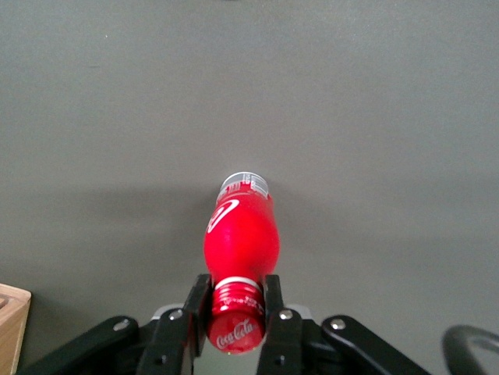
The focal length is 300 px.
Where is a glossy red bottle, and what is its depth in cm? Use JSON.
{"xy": [242, 238], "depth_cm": 16.4}
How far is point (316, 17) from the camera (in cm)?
26.2
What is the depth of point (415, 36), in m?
0.27
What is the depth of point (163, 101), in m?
0.28
